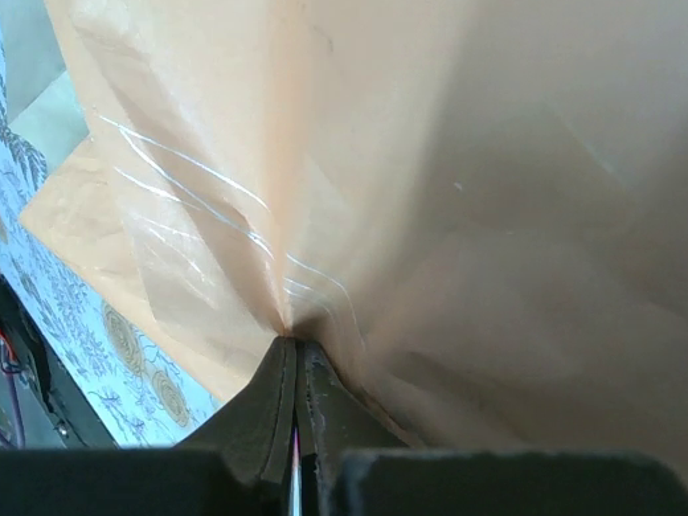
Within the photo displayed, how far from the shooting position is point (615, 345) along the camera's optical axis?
0.322ft

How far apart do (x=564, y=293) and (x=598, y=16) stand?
0.143ft

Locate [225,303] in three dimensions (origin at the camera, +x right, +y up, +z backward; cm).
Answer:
(-3.2, -1.2, -15.4)

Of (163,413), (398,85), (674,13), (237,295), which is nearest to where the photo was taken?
(674,13)

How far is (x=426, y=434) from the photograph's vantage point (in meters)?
0.131

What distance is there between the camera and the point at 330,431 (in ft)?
0.268

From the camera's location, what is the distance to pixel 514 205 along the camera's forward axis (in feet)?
0.335

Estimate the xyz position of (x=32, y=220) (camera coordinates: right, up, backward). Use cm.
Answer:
(-11.0, 1.3, -19.5)

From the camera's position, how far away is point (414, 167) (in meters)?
0.111

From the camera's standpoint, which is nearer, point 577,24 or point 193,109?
point 577,24

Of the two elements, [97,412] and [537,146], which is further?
[97,412]

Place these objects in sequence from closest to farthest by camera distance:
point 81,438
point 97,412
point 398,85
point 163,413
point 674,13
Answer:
point 674,13 < point 398,85 < point 163,413 < point 97,412 < point 81,438

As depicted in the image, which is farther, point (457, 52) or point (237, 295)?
point (237, 295)

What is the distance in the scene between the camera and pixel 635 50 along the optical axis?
8.4cm

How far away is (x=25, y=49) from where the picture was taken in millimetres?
220

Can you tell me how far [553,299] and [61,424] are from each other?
1.356 ft

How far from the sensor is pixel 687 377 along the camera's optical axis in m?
0.093

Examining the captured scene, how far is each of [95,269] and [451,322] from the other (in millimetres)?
123

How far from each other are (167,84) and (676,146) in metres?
0.112

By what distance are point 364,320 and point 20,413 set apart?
0.579 m

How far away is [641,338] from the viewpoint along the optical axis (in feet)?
0.314

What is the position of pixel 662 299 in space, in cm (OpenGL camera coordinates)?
(4.9, -0.7, -9.2)

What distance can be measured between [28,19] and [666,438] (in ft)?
0.783
